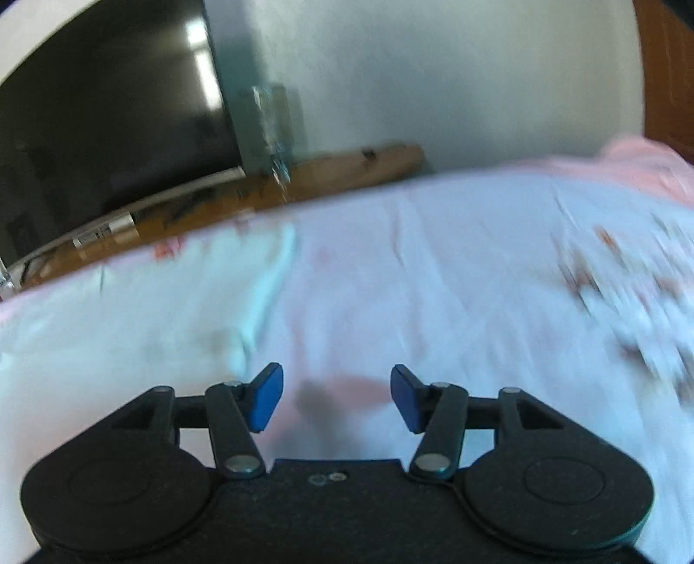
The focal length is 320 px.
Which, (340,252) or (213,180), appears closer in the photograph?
(340,252)

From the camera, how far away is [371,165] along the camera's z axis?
781 millimetres

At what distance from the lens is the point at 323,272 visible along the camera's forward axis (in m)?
0.24

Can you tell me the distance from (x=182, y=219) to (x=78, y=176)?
0.42 meters

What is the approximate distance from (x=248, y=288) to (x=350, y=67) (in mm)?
921

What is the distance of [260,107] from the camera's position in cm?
75.9

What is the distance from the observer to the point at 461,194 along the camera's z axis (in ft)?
1.04

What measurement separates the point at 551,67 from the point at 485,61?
307 millimetres

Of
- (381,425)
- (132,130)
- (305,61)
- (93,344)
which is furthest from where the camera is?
(305,61)

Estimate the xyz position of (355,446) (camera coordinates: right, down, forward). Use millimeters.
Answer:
(7, 63, 124)

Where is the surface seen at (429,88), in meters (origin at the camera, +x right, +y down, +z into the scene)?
(0.295, -0.674, 0.856)

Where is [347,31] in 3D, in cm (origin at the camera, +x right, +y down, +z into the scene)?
(2.6, -81.9, 74.0)

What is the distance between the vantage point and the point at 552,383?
0.412 ft

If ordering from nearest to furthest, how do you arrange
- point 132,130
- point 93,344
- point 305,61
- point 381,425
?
point 381,425 < point 93,344 < point 132,130 < point 305,61

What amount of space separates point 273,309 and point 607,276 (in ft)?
0.79

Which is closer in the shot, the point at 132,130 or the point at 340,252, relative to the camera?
the point at 340,252

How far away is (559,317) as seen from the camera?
156 mm

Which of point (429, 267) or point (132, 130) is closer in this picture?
point (429, 267)

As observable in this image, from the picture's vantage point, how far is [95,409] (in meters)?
0.15

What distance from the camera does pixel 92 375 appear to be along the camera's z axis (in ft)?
0.58

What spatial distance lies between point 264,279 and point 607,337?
0.23 meters

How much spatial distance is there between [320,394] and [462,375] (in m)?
0.07

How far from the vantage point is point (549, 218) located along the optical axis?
0.24 m
